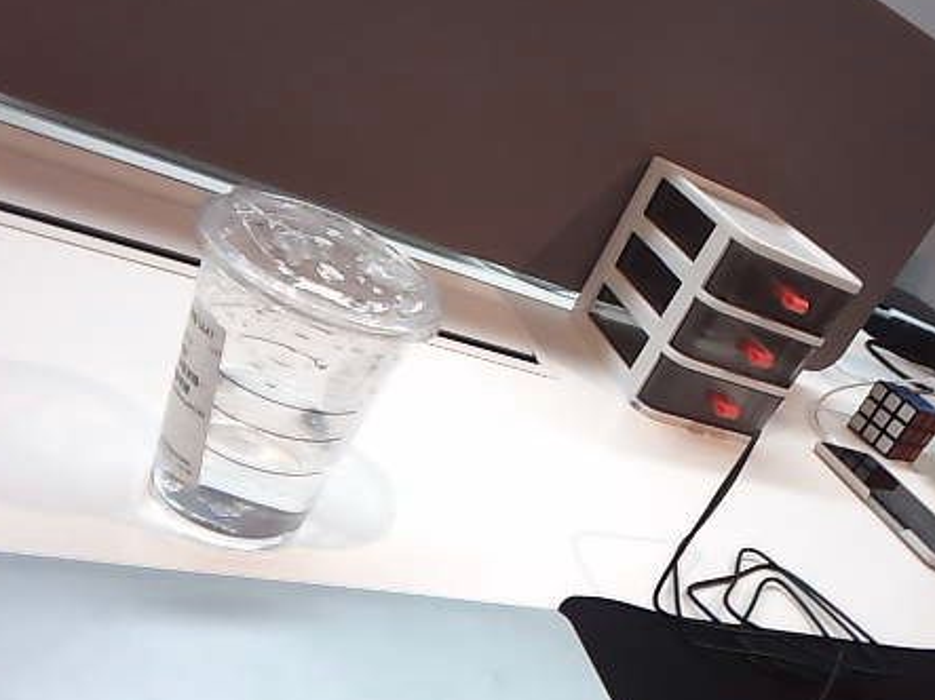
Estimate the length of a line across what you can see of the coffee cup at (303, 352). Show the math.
Physical span ~ 13.6 cm
Opposite edges: (266, 543), (331, 212)
Span in pixels = sqrt((331 - 266)**2 + (543 - 212)**2) = 337 px
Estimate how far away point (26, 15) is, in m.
0.586
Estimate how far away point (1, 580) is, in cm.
29.0
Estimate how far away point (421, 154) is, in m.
0.728
